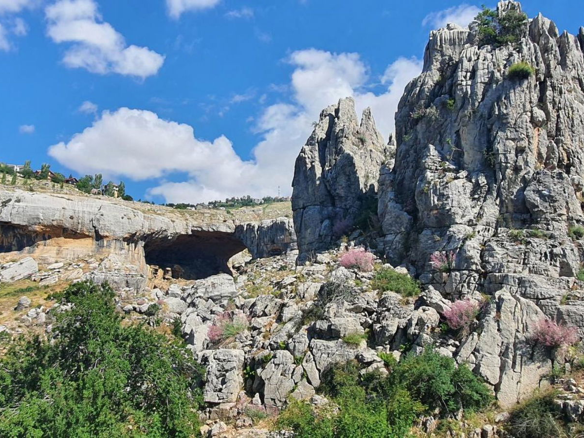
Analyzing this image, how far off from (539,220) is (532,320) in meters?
6.74

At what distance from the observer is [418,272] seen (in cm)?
2232

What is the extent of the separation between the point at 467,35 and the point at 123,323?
98.7 feet

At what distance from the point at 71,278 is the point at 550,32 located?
37359 mm

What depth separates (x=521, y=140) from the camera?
22.7 m

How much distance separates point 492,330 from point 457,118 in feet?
46.2

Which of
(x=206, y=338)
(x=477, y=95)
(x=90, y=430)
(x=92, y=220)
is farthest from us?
(x=92, y=220)

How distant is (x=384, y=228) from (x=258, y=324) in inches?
421

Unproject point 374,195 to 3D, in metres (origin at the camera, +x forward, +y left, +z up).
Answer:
(34.95, -6.56, 1.84)

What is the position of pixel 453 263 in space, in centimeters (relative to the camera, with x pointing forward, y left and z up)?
(2033, -745, -206)

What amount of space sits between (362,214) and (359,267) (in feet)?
31.8

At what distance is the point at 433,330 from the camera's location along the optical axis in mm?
16728

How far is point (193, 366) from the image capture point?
53.3 feet

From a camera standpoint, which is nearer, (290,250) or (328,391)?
(328,391)

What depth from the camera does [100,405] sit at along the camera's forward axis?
12425 millimetres

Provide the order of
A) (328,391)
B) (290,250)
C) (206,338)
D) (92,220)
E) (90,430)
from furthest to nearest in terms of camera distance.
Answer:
(290,250)
(92,220)
(206,338)
(328,391)
(90,430)

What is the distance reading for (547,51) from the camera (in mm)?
25917

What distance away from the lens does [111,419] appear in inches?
479

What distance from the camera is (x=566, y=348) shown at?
15.2 metres

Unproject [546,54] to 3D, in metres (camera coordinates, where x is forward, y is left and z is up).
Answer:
(25.85, -14.77, 9.55)

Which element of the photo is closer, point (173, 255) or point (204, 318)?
point (204, 318)

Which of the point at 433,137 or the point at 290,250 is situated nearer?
the point at 433,137

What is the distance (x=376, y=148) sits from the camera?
39.8 m
